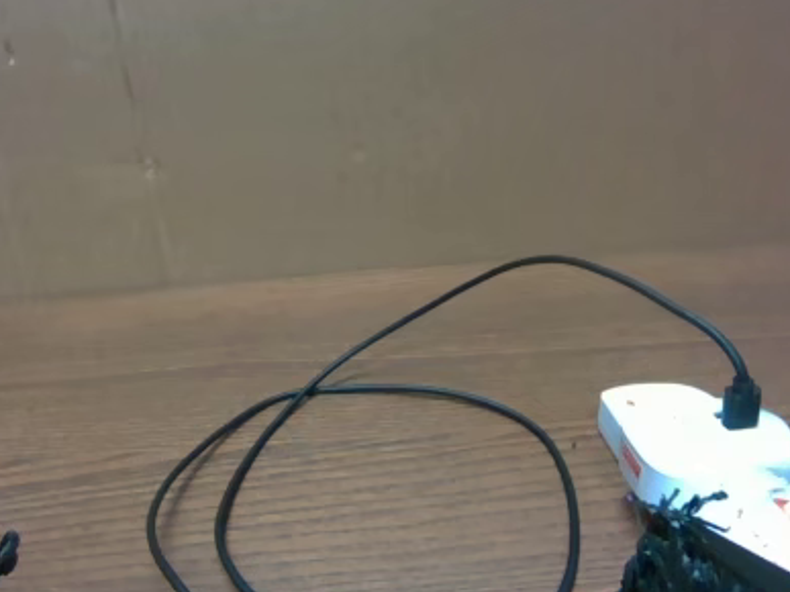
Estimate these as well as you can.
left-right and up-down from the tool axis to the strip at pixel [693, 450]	164 mm right, then 110 mm down
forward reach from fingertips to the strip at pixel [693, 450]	166 mm
